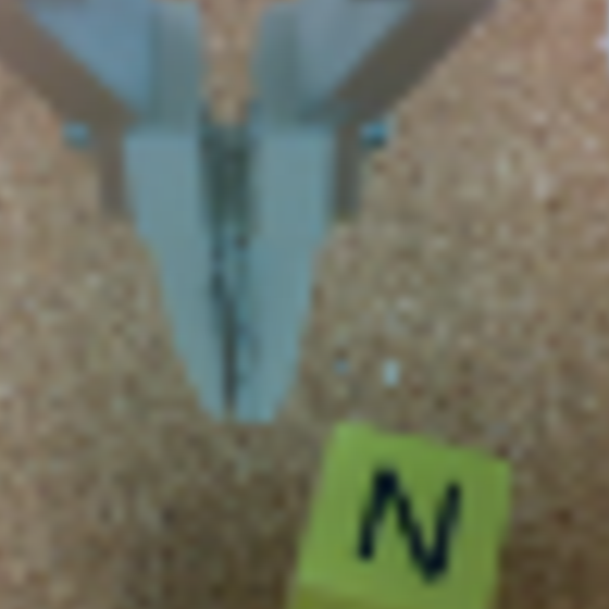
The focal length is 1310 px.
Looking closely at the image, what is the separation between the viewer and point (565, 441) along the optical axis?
0.284m

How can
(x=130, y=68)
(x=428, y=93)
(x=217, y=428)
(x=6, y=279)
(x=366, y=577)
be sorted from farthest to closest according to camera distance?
(x=428, y=93), (x=6, y=279), (x=217, y=428), (x=366, y=577), (x=130, y=68)

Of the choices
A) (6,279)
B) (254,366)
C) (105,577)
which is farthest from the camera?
(6,279)

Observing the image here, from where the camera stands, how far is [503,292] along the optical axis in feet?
1.007

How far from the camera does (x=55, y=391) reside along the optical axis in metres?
0.284

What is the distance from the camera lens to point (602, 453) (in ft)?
0.927

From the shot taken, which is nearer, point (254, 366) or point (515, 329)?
point (254, 366)

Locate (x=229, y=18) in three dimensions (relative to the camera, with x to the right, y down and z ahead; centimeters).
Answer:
(-2.0, -7.7, 35.7)

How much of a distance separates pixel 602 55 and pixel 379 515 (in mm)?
174

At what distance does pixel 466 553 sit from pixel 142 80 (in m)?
0.119

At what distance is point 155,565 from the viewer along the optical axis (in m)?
0.260

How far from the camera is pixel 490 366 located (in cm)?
29.4

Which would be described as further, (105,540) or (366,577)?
(105,540)

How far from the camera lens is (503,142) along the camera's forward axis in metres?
0.335

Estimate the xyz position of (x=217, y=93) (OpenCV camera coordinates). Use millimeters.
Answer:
(-22, -55, 339)

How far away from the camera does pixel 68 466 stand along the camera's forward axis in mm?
273

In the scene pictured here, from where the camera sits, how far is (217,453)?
0.908 feet

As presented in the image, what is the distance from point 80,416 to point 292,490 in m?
0.049

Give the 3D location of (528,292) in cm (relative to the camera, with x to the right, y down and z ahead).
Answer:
(5.2, -0.3, 30.8)

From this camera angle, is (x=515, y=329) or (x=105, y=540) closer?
(x=105, y=540)

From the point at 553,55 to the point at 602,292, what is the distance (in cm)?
7.8

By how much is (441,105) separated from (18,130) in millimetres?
108
